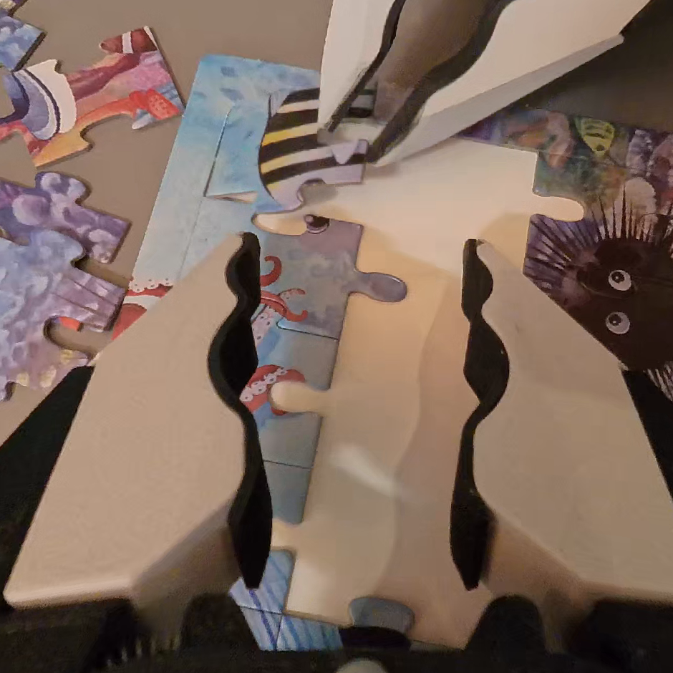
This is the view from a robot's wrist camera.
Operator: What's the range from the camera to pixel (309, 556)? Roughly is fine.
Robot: approximately 0.15 m
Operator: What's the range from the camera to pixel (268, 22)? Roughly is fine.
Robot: approximately 0.18 m
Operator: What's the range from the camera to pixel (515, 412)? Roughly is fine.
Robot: approximately 0.08 m
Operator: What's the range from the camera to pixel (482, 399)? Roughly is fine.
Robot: approximately 0.11 m
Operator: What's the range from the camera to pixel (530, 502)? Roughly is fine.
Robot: approximately 0.07 m
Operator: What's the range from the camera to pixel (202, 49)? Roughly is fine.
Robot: approximately 0.18 m
